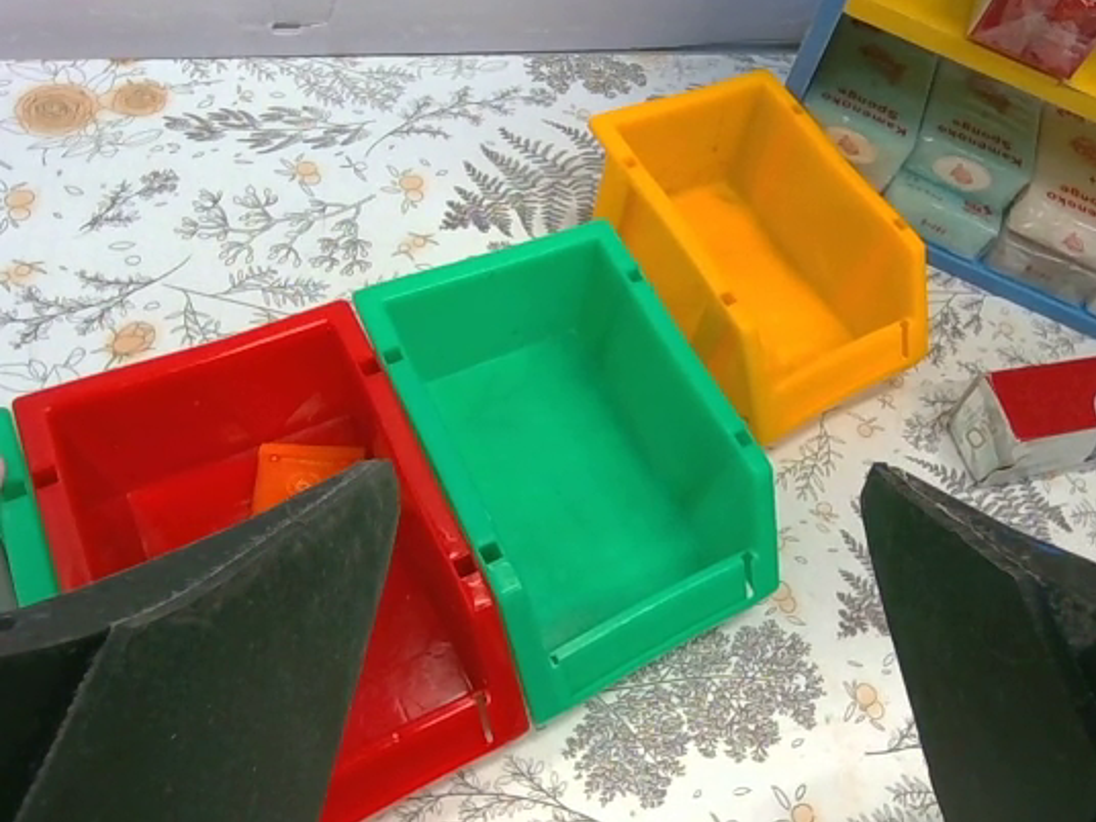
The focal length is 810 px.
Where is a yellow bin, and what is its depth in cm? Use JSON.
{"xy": [788, 272], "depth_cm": 47.9}
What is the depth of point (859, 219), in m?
0.423
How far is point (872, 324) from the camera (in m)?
0.446
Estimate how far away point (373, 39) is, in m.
0.518
